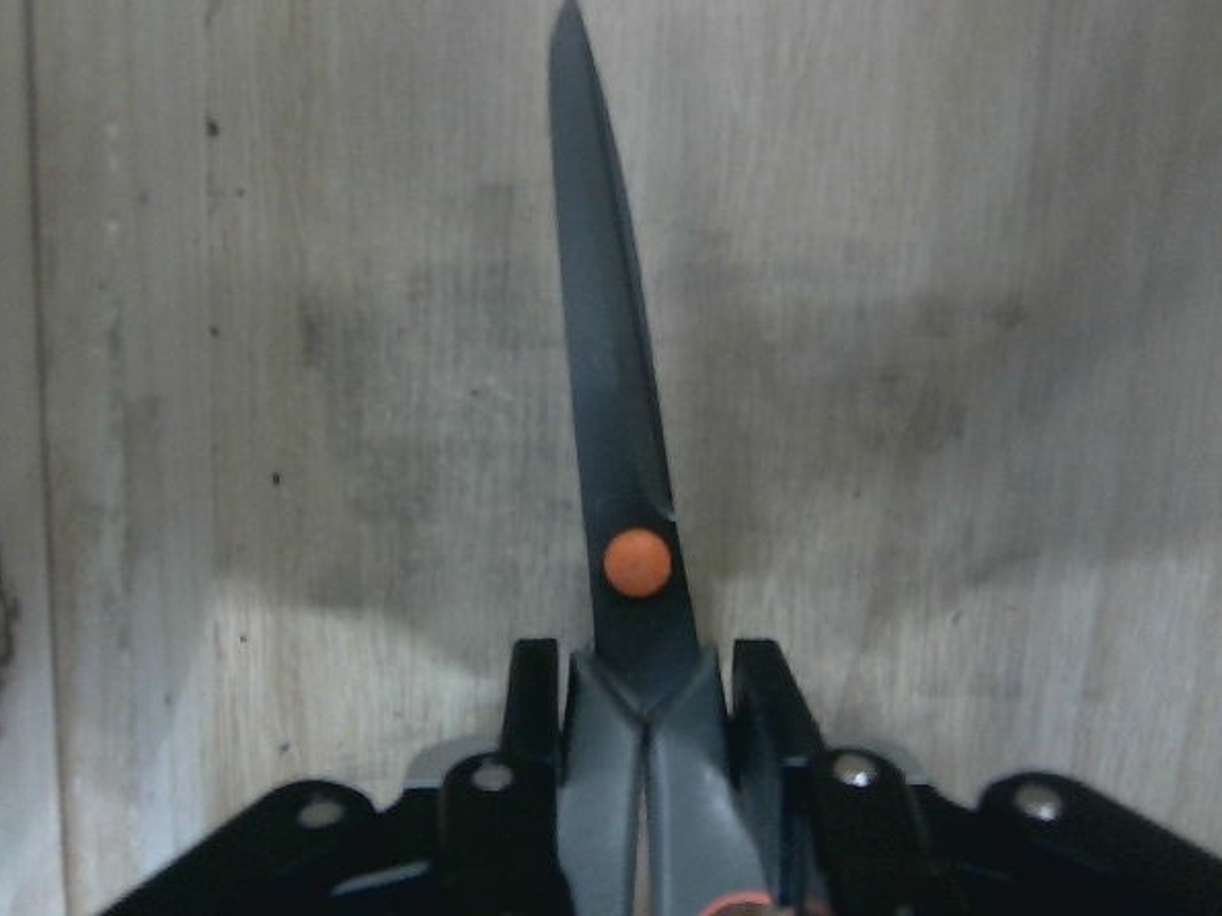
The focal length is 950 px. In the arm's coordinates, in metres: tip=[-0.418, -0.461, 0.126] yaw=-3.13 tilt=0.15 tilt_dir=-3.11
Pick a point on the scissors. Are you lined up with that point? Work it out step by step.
Scissors: at (611, 426)
Spot straight below the gripper: (643, 767)
Offset right in the image ~ -0.008 m
Offset up in the image ~ 0.060 m
Image right, in the arm's axes = (cos(yaw), sin(yaw)) = (cos(-3.13), sin(-3.13)) = (-1.000, -0.012)
Image up, in the arm's axes = (-sin(yaw), cos(yaw)) = (0.012, -1.000)
Move = offset right * image right + offset up * image up = -0.008 * (-1.000, -0.012) + 0.060 * (0.012, -1.000) = (0.009, -0.060) m
Target = tip + move = (-0.418, -0.461) + (0.009, -0.060) = (-0.409, -0.521) m
Distance to move = sqrt(0.009**2 + (-0.060)**2) = 0.061 m
Lined up (within 0.02 m)? 0.061 >= 0.02, so no
